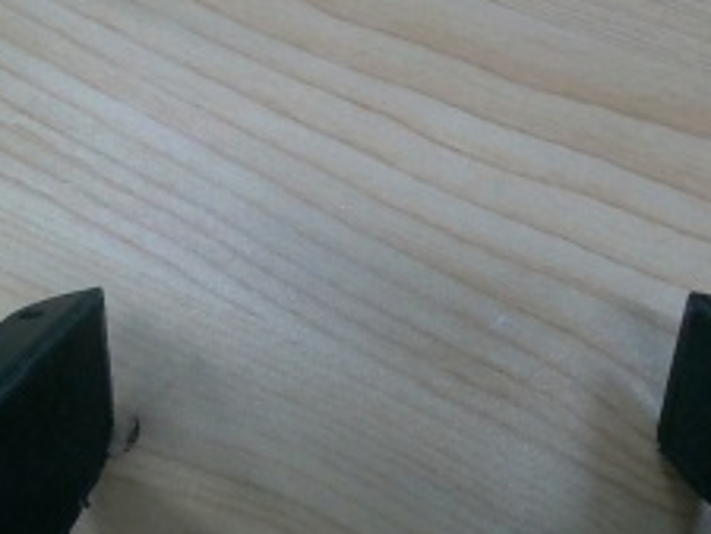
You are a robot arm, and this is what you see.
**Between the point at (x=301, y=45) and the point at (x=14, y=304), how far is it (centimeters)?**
7.4 cm

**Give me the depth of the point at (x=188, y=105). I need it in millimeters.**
130 mm

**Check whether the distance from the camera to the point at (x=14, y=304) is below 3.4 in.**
no

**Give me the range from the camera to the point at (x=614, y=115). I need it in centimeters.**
13.3 cm

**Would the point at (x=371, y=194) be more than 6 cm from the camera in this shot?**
yes

